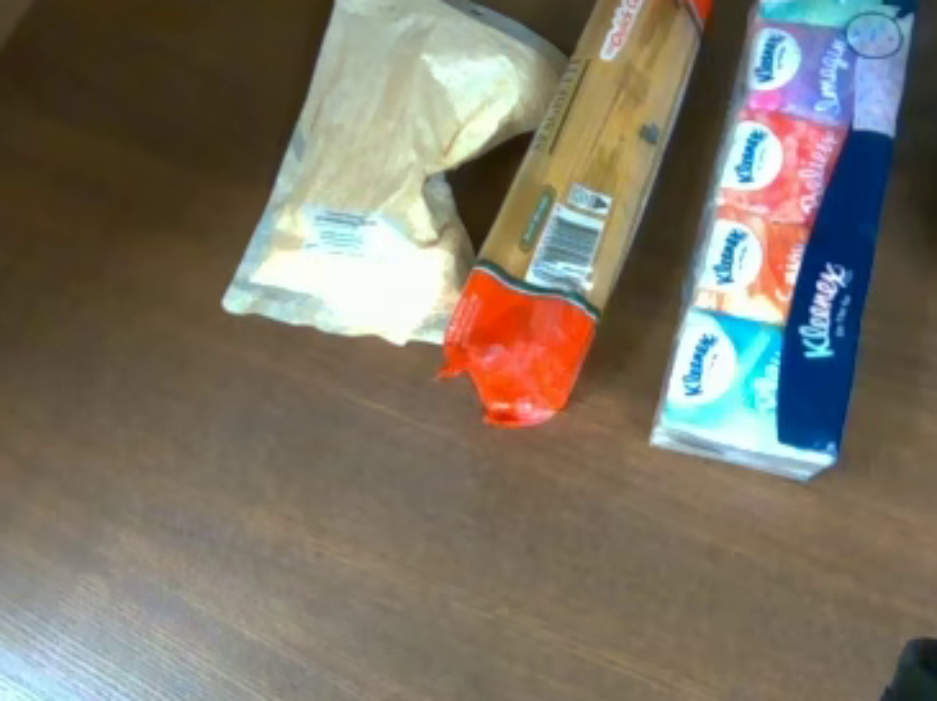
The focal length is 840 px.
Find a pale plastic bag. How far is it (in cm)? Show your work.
Position in the image: (435, 75)
Opposite edges: (338, 332), (460, 2)
Span in pixels = √((460 − 338)² + (332 − 2)²) = 352 px
Real span ≈ 19.3 cm
Distance = focal length × real span / span in pixels = 840 × 19.3 / 352 = 46.1 cm
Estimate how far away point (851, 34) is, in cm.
39.5
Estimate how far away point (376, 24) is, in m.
0.46
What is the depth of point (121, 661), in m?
0.41
